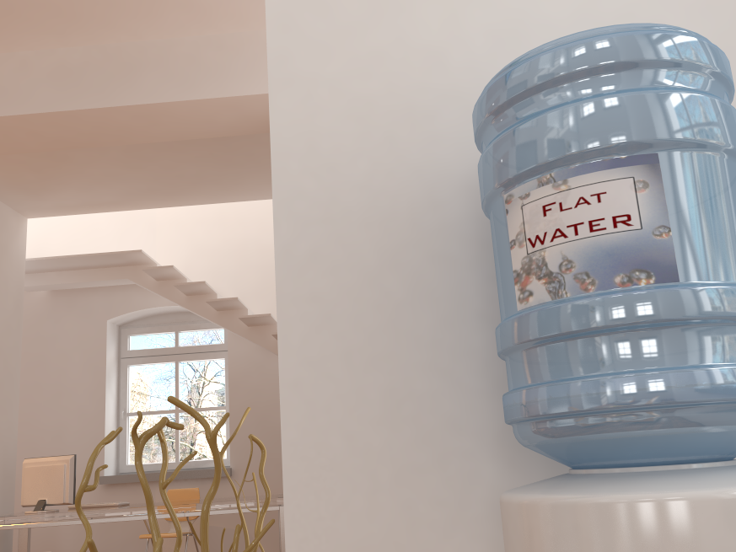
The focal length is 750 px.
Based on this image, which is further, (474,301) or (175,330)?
(175,330)

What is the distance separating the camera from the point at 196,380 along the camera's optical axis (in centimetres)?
990

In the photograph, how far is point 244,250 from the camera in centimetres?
810

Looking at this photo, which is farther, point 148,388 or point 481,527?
point 148,388

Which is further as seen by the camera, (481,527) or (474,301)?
(474,301)

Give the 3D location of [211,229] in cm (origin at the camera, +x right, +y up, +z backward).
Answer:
(-172, 51, -818)

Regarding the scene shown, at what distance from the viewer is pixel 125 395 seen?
8113 millimetres

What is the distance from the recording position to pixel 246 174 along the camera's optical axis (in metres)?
6.31

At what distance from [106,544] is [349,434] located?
708 cm

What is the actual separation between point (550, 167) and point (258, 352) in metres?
7.05

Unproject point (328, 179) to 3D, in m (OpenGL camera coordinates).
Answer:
(-0.07, 0.18, -1.41)

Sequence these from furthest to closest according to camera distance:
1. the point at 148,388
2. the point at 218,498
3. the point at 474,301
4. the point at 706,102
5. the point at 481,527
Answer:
the point at 148,388
the point at 218,498
the point at 474,301
the point at 481,527
the point at 706,102

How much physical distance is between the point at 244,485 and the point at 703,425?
23.3 feet

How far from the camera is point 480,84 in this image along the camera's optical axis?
4.75 ft

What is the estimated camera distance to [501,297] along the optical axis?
42.3 inches

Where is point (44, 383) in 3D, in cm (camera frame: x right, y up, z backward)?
(-342, -113, -785)

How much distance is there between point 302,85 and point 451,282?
49 cm

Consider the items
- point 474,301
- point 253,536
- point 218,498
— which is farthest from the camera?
point 253,536

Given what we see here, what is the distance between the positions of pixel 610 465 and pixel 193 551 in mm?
7185

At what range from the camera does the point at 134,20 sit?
4.10m

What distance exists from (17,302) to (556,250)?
6.66 metres

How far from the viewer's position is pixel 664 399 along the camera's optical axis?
0.86 meters

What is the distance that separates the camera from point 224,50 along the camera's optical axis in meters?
4.26
